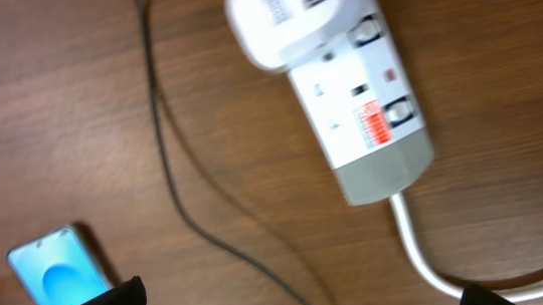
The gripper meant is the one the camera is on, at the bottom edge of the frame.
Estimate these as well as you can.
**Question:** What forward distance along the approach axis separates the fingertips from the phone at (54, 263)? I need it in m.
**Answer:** 0.135 metres.

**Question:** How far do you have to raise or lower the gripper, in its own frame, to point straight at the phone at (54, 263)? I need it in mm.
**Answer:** Down by 99 millimetres.

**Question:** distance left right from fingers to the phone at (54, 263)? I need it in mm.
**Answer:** Left by 201 millimetres.

